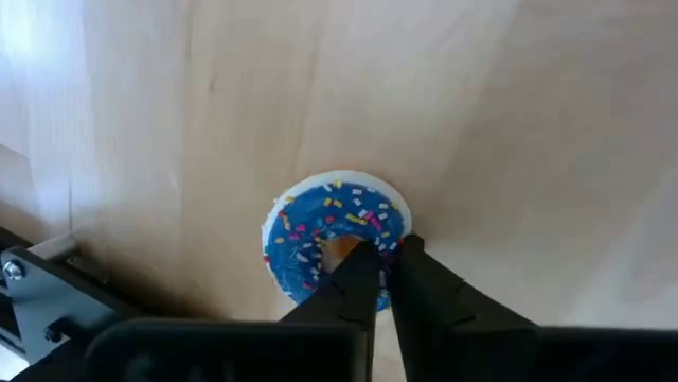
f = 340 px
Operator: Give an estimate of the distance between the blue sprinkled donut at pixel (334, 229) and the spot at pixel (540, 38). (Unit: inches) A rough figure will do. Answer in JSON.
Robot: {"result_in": 3}
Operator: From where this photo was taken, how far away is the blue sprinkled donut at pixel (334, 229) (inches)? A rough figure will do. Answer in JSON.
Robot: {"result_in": 4}
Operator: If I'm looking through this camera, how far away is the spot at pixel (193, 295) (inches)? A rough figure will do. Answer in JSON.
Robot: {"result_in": 6}
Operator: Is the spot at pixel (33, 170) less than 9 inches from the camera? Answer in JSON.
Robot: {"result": true}
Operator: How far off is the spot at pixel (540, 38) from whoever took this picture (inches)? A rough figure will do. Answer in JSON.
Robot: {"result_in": 3}
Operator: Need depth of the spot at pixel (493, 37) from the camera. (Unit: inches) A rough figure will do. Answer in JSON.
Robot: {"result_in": 3}
